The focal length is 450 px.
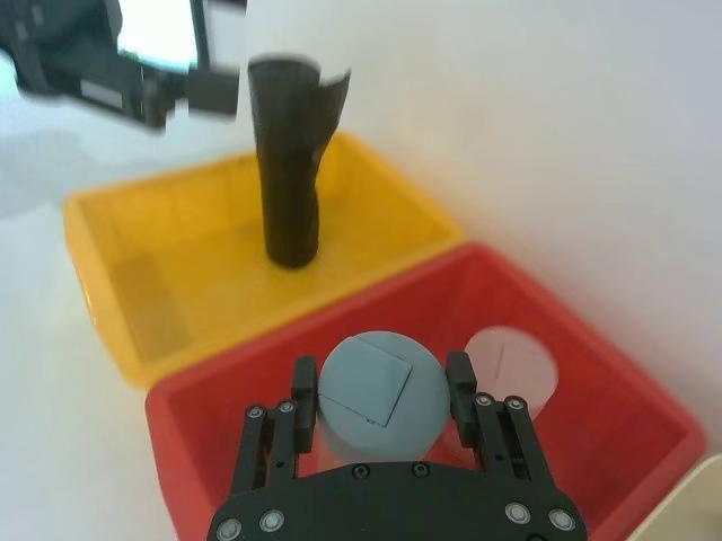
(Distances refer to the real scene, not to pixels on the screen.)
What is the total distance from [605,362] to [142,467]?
0.858 ft

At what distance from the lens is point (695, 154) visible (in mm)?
218

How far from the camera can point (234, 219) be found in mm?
399

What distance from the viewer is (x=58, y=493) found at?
0.230 m

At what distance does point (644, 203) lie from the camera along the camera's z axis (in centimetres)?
25.0

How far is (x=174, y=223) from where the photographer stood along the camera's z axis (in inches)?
14.65

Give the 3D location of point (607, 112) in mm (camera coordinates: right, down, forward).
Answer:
(140, -90, 248)

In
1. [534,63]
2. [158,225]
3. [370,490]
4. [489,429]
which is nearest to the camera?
[370,490]

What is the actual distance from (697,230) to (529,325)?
0.338 feet

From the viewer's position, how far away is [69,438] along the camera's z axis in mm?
247

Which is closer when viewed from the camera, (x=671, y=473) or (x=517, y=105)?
(x=671, y=473)

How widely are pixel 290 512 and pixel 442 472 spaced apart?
1.50 inches

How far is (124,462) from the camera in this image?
24.0cm

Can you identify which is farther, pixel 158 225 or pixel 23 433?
pixel 158 225

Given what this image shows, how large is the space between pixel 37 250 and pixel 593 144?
39.3cm

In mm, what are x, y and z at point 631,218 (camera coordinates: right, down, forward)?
(162, -31, 261)

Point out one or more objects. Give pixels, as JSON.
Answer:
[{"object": "grey-lidded container", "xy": [381, 389]}]

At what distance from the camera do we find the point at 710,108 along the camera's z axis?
208mm
